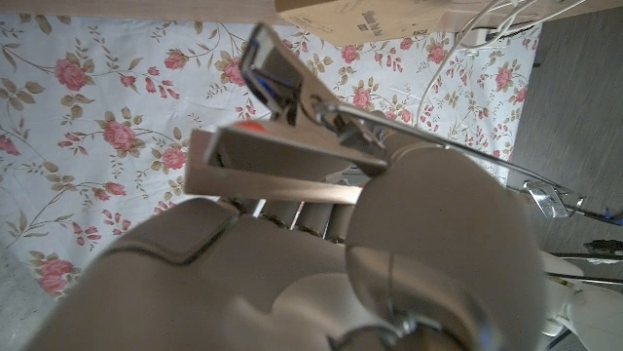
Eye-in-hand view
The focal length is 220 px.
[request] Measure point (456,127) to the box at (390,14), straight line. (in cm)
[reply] 70.1
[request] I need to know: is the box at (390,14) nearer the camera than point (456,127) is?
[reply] Yep
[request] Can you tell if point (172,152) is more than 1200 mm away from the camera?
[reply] Nope
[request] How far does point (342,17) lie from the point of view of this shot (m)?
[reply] 0.206
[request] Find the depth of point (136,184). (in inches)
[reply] 20.0
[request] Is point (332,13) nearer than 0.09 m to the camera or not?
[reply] Nope
